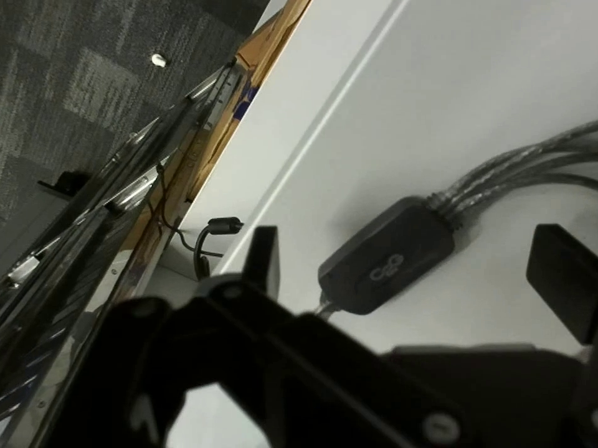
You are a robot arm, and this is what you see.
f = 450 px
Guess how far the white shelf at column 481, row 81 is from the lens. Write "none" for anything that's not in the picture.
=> 14.9 cm.
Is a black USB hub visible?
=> Yes.
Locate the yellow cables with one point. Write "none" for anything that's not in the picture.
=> none
